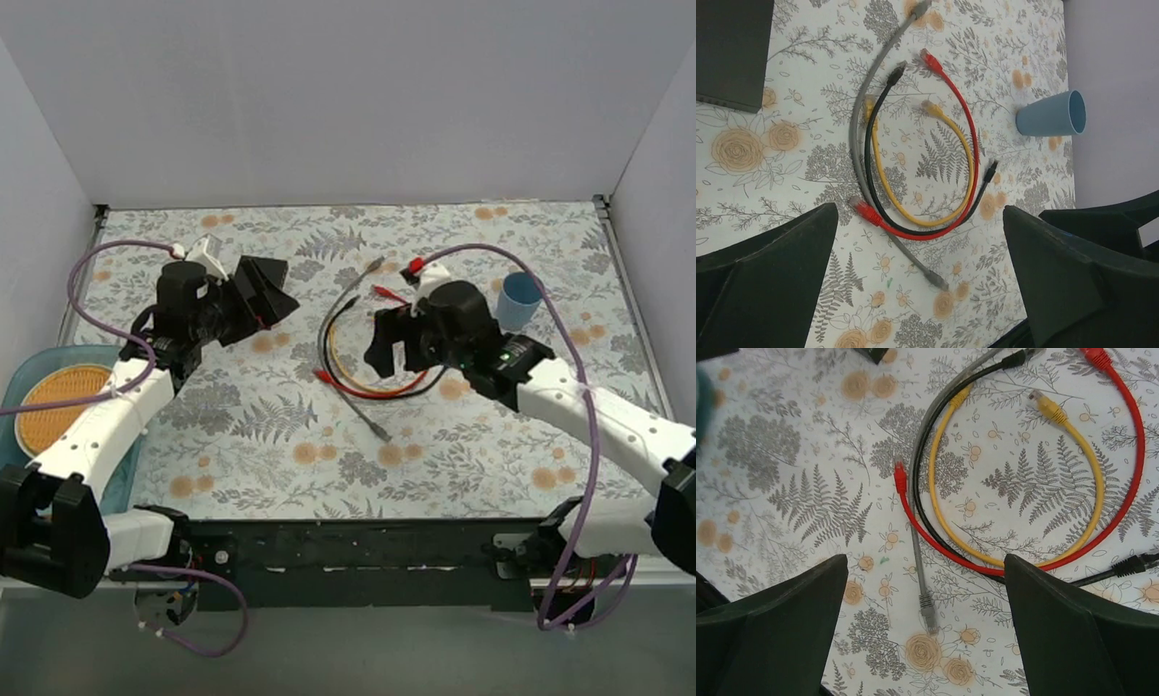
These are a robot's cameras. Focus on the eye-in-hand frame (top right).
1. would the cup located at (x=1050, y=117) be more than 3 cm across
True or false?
True
